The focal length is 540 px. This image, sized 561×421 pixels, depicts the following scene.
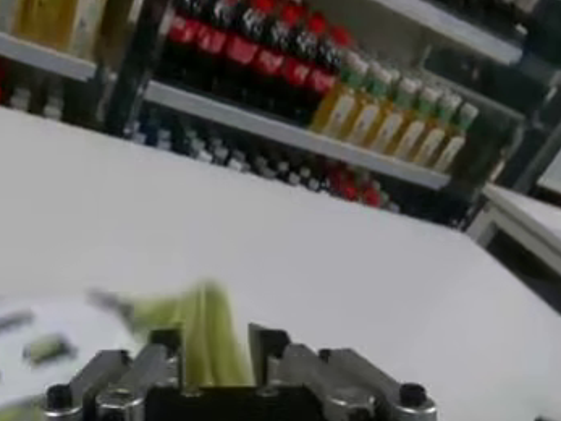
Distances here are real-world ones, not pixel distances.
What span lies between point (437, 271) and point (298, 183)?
0.79 m

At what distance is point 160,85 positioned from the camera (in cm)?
104.1

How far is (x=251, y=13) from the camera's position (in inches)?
43.29

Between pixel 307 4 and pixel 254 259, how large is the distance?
3.491 feet

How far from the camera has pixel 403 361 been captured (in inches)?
18.81

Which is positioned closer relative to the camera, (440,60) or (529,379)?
(529,379)

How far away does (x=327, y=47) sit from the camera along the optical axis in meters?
1.21

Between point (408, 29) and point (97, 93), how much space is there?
1.02 meters

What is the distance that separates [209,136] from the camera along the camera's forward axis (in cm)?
133.4

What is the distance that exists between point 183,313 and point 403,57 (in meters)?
1.46

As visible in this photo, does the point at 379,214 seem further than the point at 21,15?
No

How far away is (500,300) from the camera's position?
2.382ft

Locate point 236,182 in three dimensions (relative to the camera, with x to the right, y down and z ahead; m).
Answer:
(-0.053, -0.033, 0.631)

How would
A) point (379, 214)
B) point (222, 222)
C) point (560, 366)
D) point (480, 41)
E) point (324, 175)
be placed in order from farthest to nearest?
point (324, 175) > point (480, 41) > point (379, 214) > point (560, 366) > point (222, 222)

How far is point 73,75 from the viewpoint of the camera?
0.98 metres

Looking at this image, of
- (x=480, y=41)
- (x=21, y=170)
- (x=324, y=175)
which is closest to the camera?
(x=21, y=170)

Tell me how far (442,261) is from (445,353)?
0.762 ft

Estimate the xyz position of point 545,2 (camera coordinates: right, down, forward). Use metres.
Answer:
(0.619, -0.494, 1.387)

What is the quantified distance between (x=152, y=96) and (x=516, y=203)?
2.826 feet

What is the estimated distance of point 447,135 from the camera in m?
1.46

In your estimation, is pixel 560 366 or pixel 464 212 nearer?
pixel 560 366

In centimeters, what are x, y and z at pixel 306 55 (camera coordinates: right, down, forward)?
(5.1, -33.5, 118.5)

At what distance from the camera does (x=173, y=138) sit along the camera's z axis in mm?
1280
